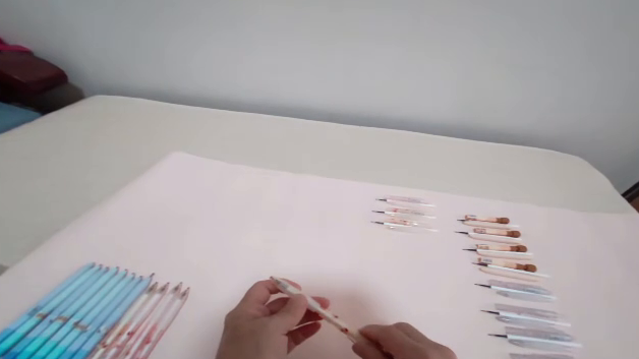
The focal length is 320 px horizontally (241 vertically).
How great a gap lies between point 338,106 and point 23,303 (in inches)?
28.21

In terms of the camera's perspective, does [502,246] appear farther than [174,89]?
No

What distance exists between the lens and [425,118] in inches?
30.31

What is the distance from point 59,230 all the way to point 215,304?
0.277 m

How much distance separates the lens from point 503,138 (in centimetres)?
76.6

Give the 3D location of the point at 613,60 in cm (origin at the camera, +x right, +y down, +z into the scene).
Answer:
(61.7, -33.4, 67.0)

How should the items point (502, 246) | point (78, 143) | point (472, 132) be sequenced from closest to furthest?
point (502, 246), point (78, 143), point (472, 132)

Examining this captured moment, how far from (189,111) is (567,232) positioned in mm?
814

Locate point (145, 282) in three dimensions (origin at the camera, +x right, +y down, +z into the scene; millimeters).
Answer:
(-215, 169, 398)

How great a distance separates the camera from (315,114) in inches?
32.03

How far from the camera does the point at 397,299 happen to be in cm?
40.6

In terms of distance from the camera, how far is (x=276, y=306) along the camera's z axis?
0.299m

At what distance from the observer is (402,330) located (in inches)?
10.80

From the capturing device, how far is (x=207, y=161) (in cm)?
63.5

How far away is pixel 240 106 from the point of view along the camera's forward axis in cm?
82.7

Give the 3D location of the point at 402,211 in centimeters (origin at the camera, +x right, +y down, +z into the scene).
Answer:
(14.3, 7.2, 54.7)

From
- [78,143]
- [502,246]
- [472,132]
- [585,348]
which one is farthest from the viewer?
[472,132]

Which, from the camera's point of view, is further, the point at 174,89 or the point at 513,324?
the point at 174,89

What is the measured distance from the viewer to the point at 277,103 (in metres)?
0.809

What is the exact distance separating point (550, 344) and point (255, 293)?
35.6 cm

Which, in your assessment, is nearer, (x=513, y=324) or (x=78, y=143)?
(x=513, y=324)

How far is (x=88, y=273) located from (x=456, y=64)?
813mm

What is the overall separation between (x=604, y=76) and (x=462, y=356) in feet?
2.605
